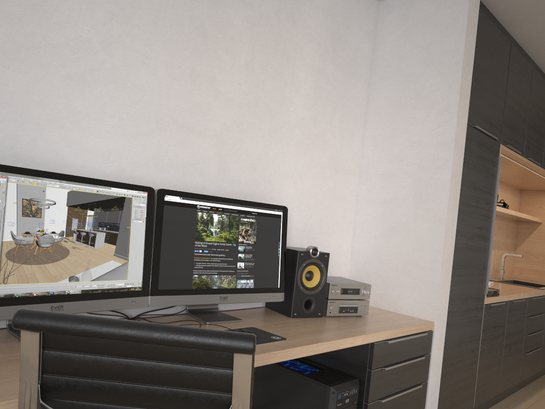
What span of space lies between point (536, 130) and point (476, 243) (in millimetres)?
1397

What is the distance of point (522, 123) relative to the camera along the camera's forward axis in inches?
138

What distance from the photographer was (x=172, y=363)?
950mm

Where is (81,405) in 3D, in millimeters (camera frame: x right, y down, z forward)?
(-397, 417, 979)

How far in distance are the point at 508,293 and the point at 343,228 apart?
5.45ft

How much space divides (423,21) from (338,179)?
3.55ft

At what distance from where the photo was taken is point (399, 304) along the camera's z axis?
2772 millimetres

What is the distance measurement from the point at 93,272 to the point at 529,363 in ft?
12.8

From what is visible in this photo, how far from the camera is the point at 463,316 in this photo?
291 cm

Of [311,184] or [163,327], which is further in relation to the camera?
[311,184]

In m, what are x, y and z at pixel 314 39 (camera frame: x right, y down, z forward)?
(0.23, -0.92, 2.64)

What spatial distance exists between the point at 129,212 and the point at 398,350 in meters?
1.47

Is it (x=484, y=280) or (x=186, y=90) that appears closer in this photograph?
(x=186, y=90)

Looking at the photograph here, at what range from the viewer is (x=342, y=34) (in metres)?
2.82

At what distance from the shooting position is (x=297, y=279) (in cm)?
228

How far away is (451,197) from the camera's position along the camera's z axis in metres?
2.66

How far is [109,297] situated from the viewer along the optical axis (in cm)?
168

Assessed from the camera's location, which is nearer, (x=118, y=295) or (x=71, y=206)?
(x=71, y=206)

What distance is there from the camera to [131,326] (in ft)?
2.91

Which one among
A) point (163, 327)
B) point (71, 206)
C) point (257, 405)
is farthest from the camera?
point (257, 405)

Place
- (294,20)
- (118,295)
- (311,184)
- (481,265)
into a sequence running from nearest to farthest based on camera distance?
(118,295) → (294,20) → (311,184) → (481,265)

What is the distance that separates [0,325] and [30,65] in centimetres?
87

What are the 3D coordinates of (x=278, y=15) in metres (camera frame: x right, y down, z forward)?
(0.03, -0.97, 2.42)
